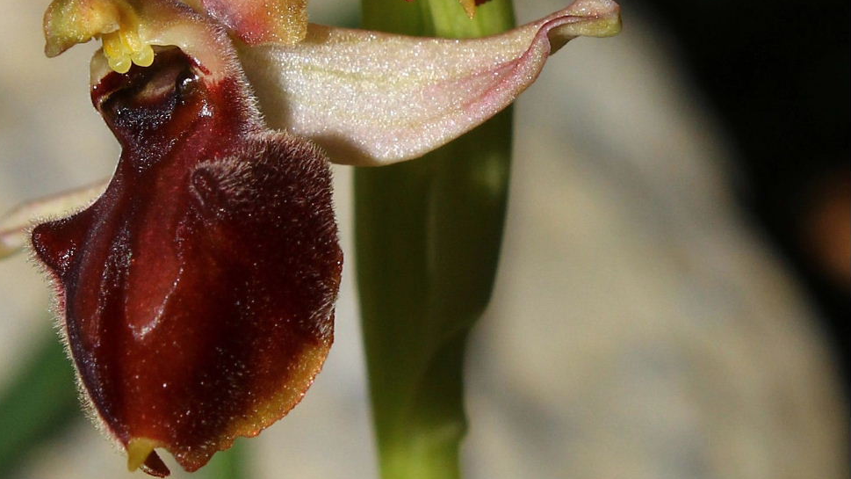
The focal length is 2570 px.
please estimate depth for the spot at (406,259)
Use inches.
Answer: about 3.4 in
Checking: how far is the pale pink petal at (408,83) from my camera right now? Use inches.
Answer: about 3.2 in
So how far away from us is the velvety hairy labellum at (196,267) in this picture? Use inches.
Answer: about 3.1 in
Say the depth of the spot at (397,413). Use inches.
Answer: about 3.4 in
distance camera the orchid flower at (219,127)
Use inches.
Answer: about 3.2 in
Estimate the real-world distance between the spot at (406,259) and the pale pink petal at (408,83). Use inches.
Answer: about 0.3 in
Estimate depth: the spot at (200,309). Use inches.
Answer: about 3.1 in
